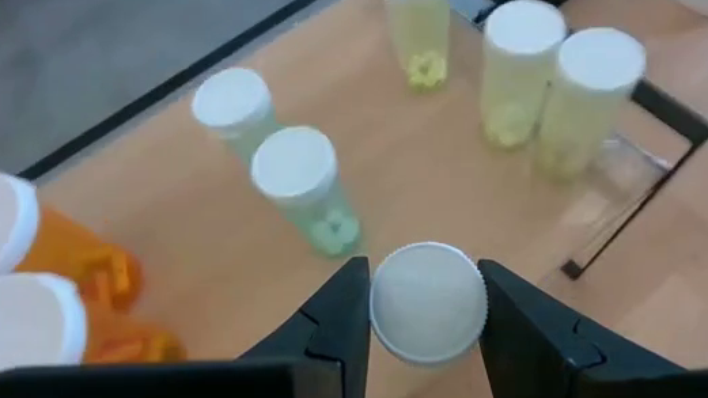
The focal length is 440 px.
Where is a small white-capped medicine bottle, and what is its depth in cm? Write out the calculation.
Position in the image: (231, 103)
Edge pixels: (215, 133), (264, 82)
Size in the image = √((264 − 215)² + (133 − 82)²) = 71 px
True size ≈ 2.6 cm
Distance from the camera = focal length × true size ÷ size in the image = 440 × 2.6 ÷ 71 = 16.1 cm
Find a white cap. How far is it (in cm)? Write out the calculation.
Position in the image: (428, 295)
Edge pixels: (428, 242), (428, 364)
Size in the image = 364 − 242 = 122 px
True size ≈ 2.7 cm
Distance from the camera = focal length × true size ÷ size in the image = 440 × 2.7 ÷ 122 = 9.7 cm
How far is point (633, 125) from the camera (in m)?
0.183
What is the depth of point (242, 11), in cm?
183.5
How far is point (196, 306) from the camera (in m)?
0.191
